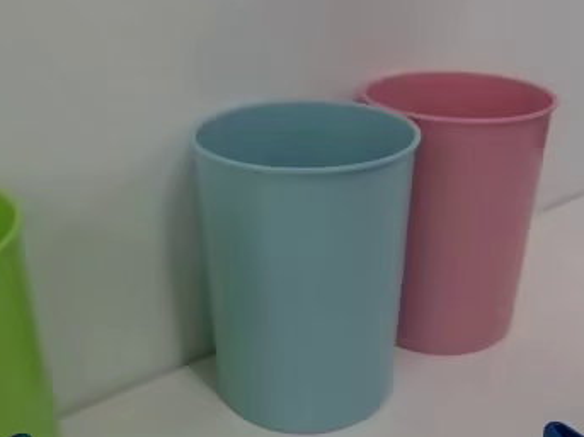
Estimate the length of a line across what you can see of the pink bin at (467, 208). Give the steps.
True size: about 27.0 cm
Edge pixels: (455, 72), (455, 354)
Apparent size = 354 - 72 = 282 px
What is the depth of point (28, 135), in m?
0.45
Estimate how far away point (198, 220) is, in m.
0.56
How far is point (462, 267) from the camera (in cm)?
57.3
